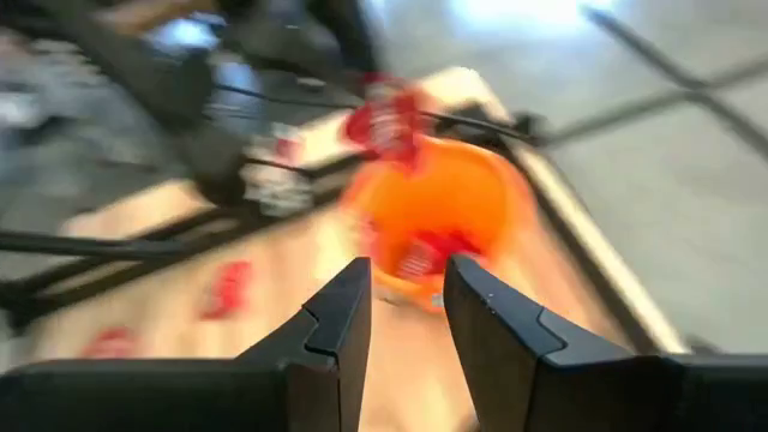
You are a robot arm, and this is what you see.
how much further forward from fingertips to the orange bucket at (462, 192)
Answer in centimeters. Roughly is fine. about 31 cm
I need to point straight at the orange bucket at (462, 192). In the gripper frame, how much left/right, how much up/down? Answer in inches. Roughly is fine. right: 3 in, down: 3 in
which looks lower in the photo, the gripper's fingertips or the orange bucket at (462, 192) the gripper's fingertips
